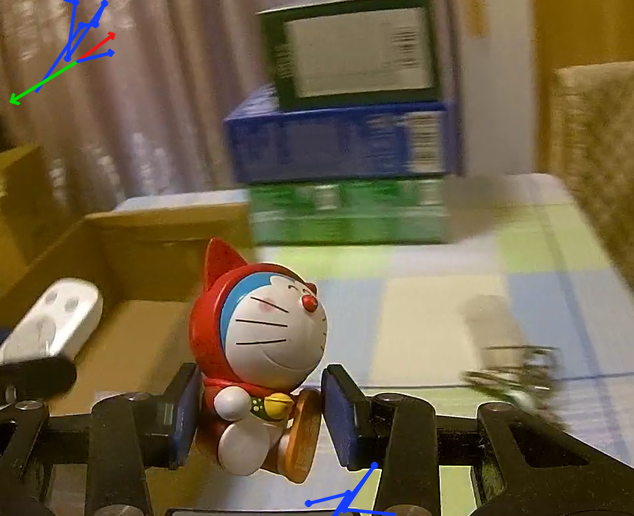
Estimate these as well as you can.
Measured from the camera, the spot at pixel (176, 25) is 1.462 m away.
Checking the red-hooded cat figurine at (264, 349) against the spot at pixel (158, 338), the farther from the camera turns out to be the spot at pixel (158, 338).
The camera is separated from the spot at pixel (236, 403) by 0.122 m.
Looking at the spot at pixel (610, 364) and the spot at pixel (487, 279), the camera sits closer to the spot at pixel (610, 364).
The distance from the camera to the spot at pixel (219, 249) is 0.142 m.
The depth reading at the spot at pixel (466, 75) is 1.326 m.
